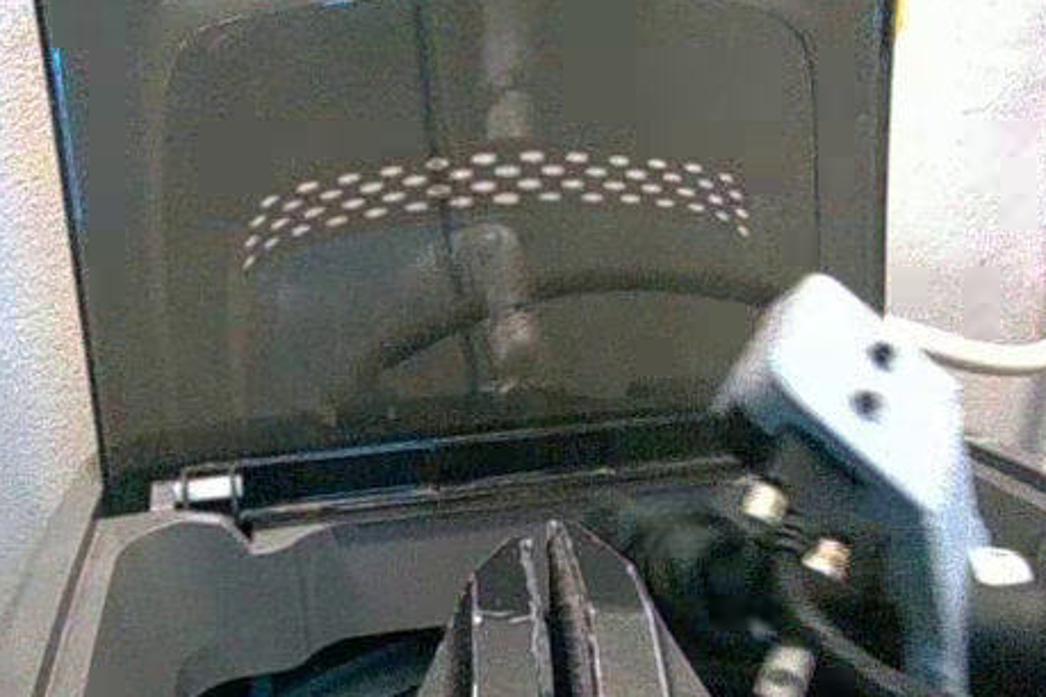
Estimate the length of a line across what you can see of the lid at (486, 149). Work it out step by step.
True size ≈ 42.9 cm
Endpoints: (69, 210), (885, 91)
Size in pixels = √((885 − 69)² + (210 − 91)²) = 825 px
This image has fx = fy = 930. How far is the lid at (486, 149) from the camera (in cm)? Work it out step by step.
Distance from the camera = focal length × true size / size in pixels = 930 × 42.9 / 825 = 48.4 cm
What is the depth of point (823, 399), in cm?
18.4
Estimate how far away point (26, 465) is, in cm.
60.3
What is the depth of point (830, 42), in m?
0.488
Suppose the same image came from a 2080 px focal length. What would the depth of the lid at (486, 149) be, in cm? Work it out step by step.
Distance from the camera = focal length × true size / size in pixels = 2080 × 42.9 / 825 = 108.2 cm
